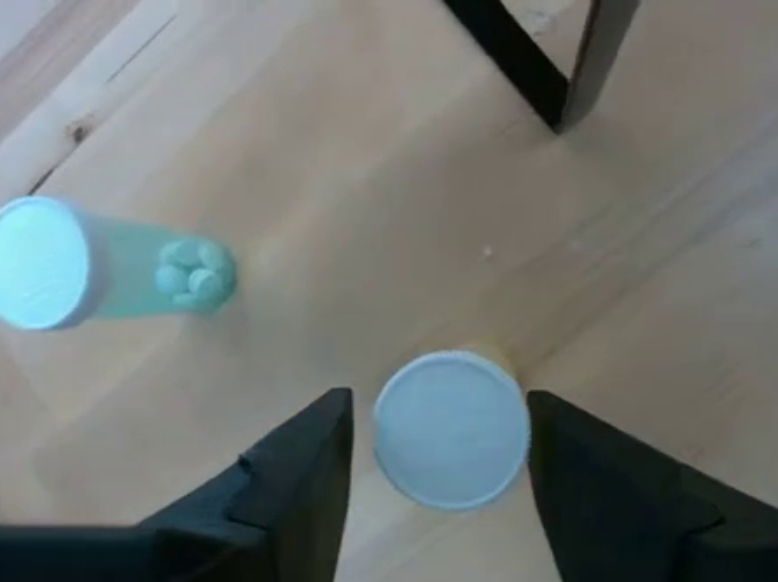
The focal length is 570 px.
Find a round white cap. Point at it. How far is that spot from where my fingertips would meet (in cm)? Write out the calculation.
Where the fingertips would meet: at (449, 418), depth: about 11.0 cm
Round white cap: at (37, 264), depth: about 10.9 cm
Ahead = object depth - fingertip depth = 10.9 - 11.0 = -0.1 cm
Right of the fingertips: about -8.0 cm
Down from the fingertips: about -3.0 cm
Total distance = sqrt(ahead^2 + right^2 + down^2) = sqrt((-0.1)^2 + (-8.0)^2 + (-3.0)^2) = 8.5 cm
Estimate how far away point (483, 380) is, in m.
0.097
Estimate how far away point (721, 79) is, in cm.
13.9
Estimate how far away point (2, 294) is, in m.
0.111
